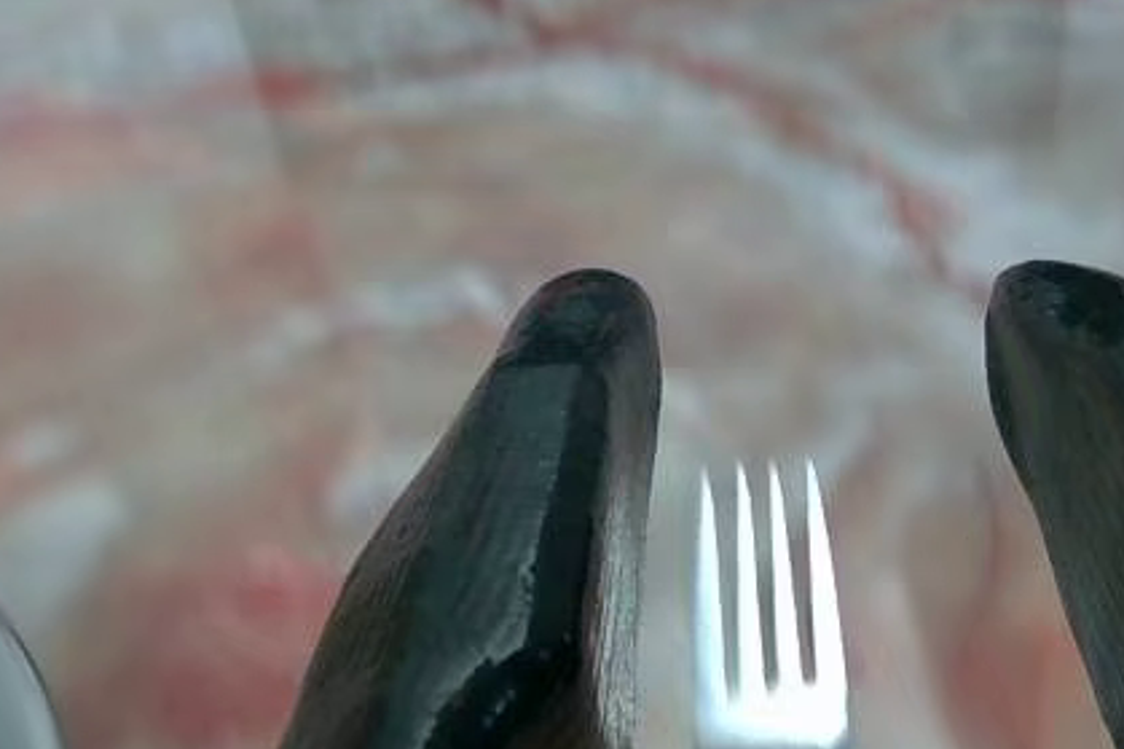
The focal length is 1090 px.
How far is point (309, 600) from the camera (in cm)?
18.4
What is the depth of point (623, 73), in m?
0.402
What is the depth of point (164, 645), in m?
0.177
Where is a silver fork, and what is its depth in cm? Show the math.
Position in the image: (773, 715)
Edges: (696, 673), (846, 673)
Span in pixels = 846 - 696 = 150 px
Real span ≈ 2.3 cm
Distance = focal length × real span / span in pixels = 1090 × 2.3 / 150 = 16.7 cm
